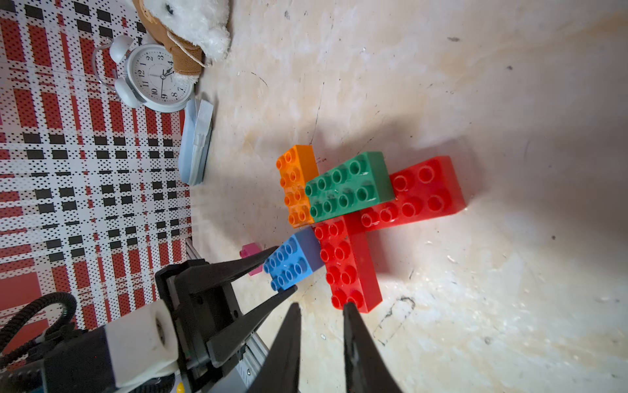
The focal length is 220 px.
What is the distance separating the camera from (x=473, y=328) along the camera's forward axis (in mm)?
137

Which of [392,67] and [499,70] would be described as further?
[392,67]

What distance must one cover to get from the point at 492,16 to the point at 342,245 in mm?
148

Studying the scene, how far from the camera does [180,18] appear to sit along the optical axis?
30.3 centimetres

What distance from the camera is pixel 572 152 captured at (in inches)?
3.96

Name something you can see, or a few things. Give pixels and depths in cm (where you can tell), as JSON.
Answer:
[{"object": "green brick", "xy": [350, 187], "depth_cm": 14.6}, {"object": "orange brick", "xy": [296, 183], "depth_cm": 18.9}, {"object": "red brick", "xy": [346, 262], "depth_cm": 15.7}, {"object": "blue brick", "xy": [292, 262], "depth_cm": 18.0}, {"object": "pink square", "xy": [250, 252]}]

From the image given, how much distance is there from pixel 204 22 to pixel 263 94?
0.134m

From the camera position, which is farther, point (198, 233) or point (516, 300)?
point (198, 233)

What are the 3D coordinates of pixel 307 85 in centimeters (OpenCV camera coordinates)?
(-0.8, -10.1, 22.3)

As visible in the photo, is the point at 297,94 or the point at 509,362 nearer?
the point at 509,362

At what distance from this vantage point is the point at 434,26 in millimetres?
136

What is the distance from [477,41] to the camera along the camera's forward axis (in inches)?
4.78

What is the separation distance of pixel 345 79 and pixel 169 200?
660mm

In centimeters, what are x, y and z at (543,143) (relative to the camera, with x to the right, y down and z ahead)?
(11.1, -2.3, 10.7)

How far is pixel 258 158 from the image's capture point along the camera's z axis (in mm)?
308

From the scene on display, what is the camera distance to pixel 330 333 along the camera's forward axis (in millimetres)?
236

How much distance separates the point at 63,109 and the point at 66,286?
1.298ft

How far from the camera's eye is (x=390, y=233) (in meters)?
0.172
